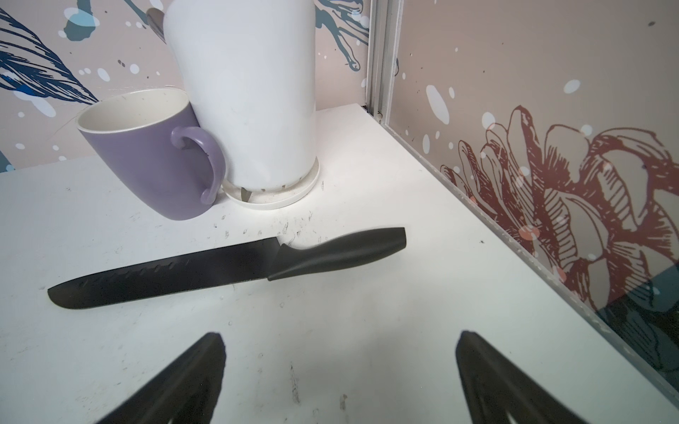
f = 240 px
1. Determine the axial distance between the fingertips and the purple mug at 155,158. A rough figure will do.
133 millimetres
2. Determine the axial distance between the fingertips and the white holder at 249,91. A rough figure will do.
143 millimetres
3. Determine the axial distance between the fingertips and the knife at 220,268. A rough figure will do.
109 millimetres
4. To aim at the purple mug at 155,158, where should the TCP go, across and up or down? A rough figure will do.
156 millimetres to the left and 36 millimetres up
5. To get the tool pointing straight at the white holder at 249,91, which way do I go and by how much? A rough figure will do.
71 millimetres to the left and 83 millimetres up
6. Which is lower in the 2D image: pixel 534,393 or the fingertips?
Pixel 534,393
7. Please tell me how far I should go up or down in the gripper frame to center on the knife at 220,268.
52 millimetres down
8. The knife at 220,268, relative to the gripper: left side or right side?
Left
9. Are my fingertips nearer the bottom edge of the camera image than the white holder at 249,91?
Yes
